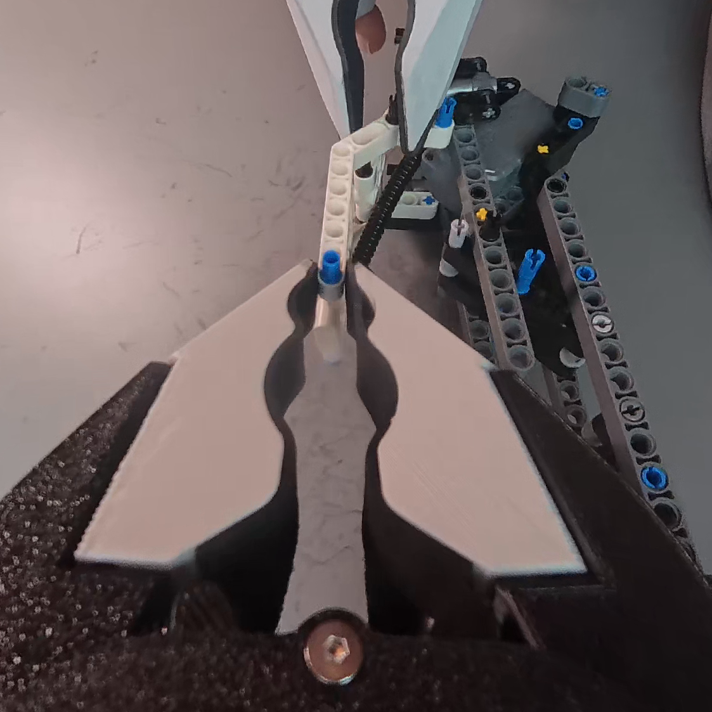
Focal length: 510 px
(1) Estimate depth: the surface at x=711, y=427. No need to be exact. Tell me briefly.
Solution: Maybe 19 cm.
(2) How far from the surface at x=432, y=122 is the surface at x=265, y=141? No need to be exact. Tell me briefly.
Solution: About 12 cm.
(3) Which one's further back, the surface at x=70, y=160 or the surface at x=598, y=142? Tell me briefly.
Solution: It would be the surface at x=70, y=160.
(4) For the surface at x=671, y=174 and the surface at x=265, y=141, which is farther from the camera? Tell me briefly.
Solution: The more distant is the surface at x=265, y=141.
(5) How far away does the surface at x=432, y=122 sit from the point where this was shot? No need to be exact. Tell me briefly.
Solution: Maybe 16 cm.
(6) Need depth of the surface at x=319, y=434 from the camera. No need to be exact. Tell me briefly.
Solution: It's about 21 cm away.
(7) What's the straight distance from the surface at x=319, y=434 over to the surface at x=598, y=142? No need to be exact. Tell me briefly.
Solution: That's roughly 17 cm.
